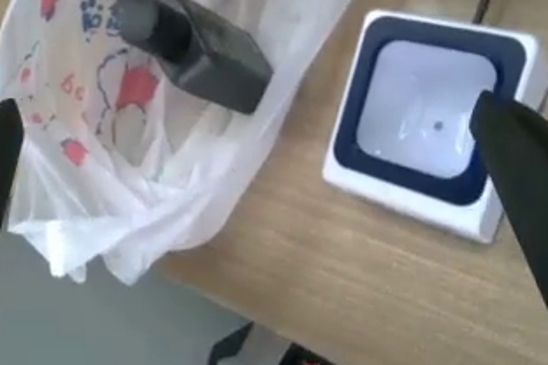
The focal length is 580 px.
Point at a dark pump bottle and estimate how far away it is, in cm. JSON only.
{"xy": [208, 53], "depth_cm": 35.6}
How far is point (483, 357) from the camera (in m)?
0.302
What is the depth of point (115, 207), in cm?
41.4
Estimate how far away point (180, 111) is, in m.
0.457
